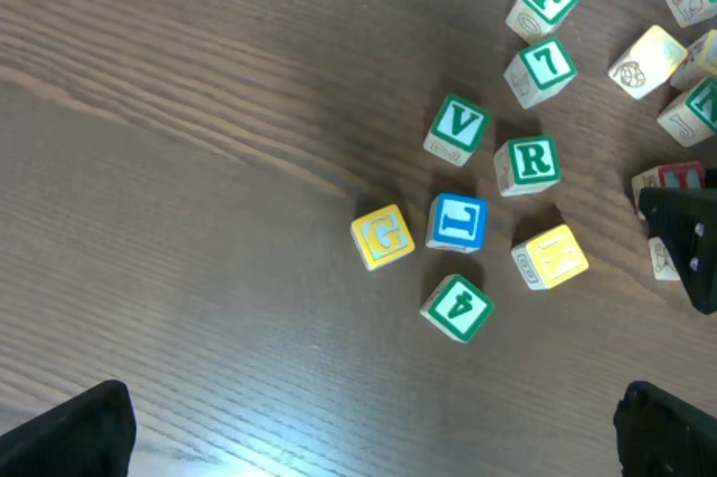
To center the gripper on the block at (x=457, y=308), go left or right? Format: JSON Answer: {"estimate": "right"}
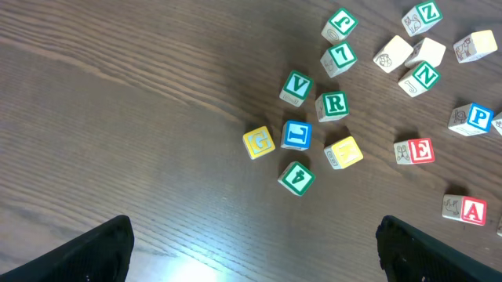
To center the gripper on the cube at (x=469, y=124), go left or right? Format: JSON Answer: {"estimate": "right"}
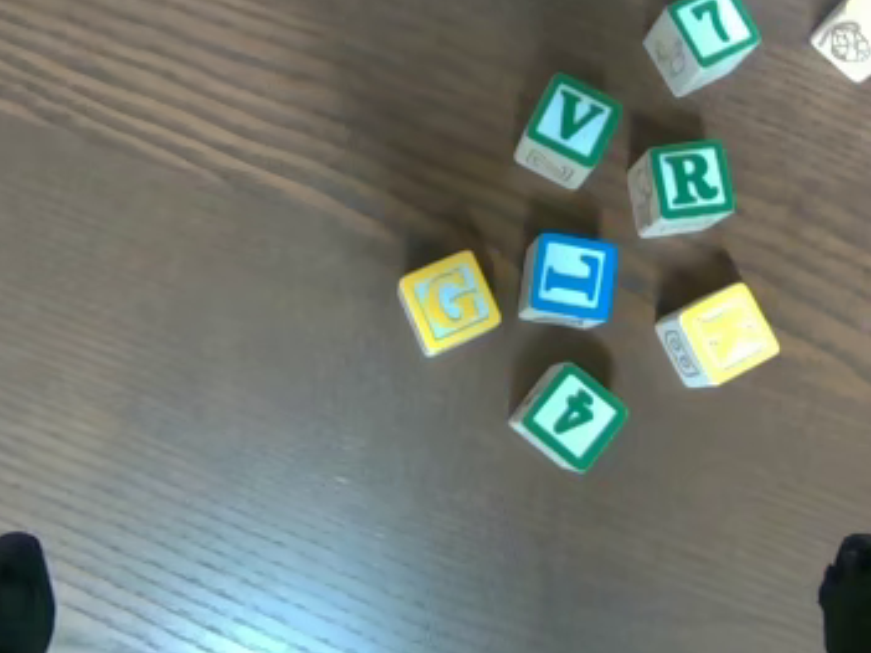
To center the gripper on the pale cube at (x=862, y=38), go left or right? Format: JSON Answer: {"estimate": "right"}
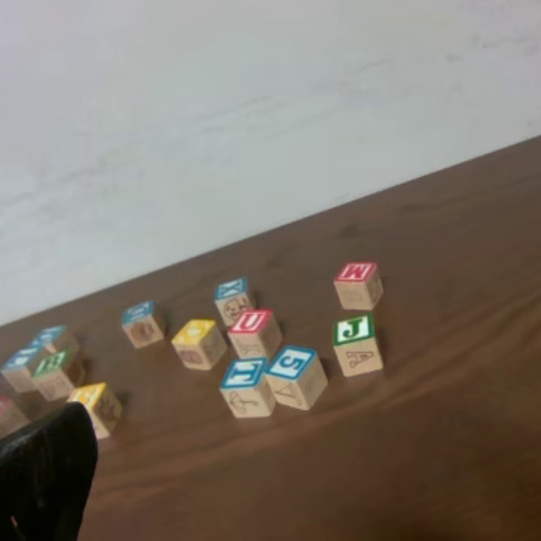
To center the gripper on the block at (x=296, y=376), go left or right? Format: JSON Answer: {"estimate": "left"}
